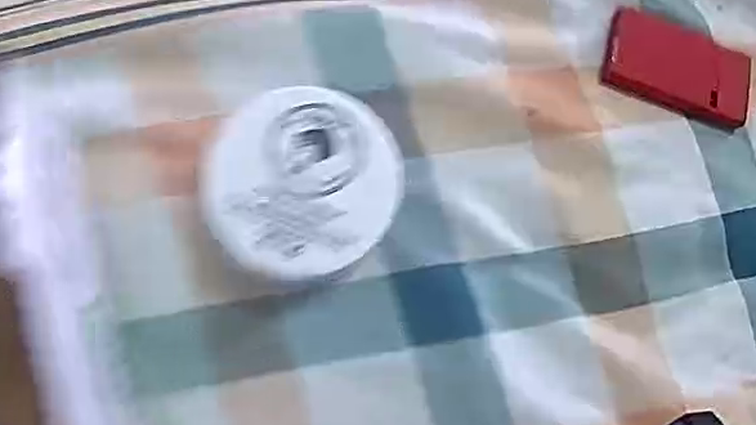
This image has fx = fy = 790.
(1) camera frame: the location of the checked cloth @ column 515, row 407 relative to the white round container @ column 303, row 182, as left/right, up/down, forward/back distances? In inches, please.
Solution: 3.2 inches to the right, 3.4 inches down and 0.7 inches forward
(2) The red flat box @ column 676, row 68 is fixed in place; which horizontal direction should the white round container @ column 303, row 182 be shifted to reach it?
Solution: right
(3) Does the white round container @ column 303, row 182 need to move down or up in the image so that it reaches the red flat box @ column 676, row 68?
Solution: up
(4) Does the width of the white round container @ column 303, row 182 exceed 1.2 inches? Return a boolean.
Solution: true
